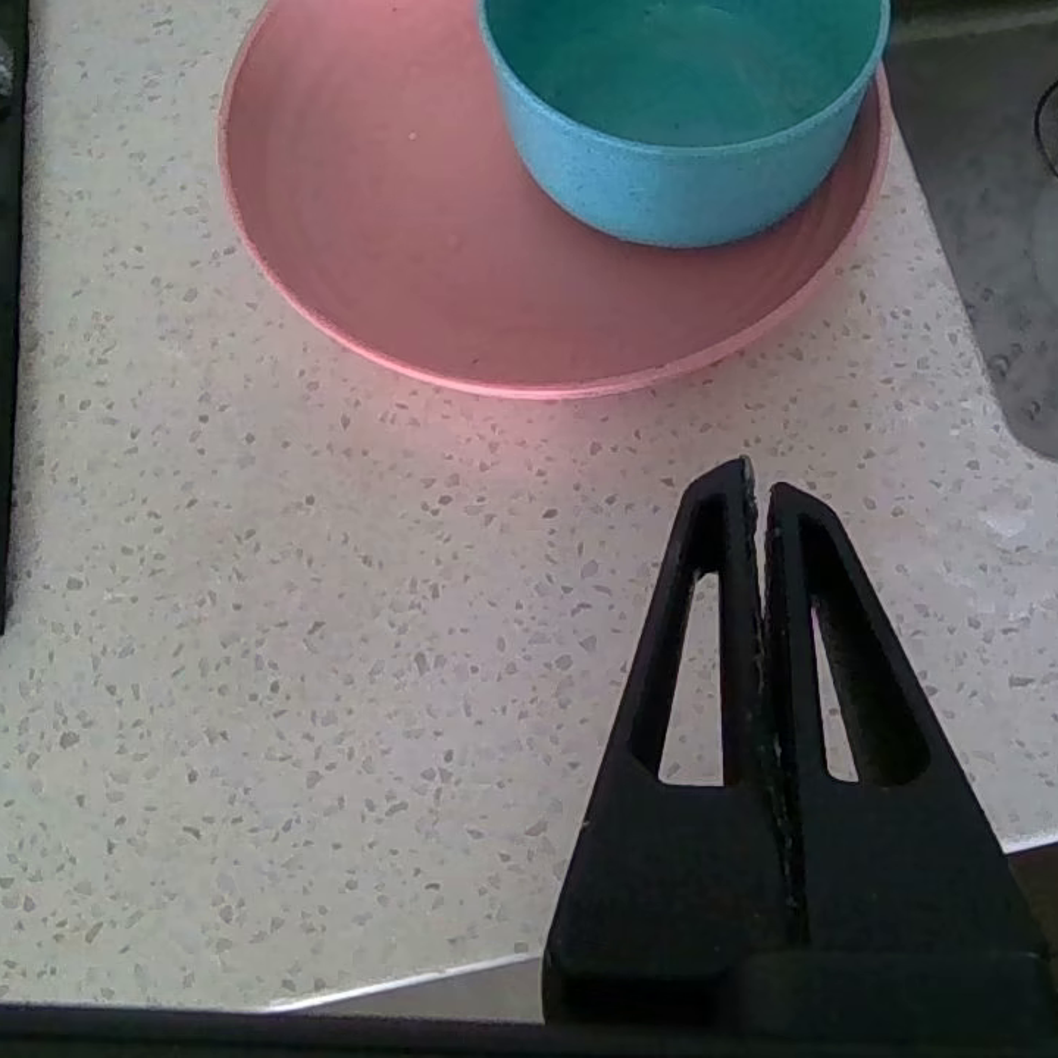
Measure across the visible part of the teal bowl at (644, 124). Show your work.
Physical span ≈ 9.5 cm
Edge pixels: (507, 124), (853, 124)
Apparent span = 853 - 507 = 346 px
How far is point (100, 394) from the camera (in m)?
0.29
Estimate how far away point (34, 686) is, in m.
0.26
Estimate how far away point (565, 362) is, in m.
0.28
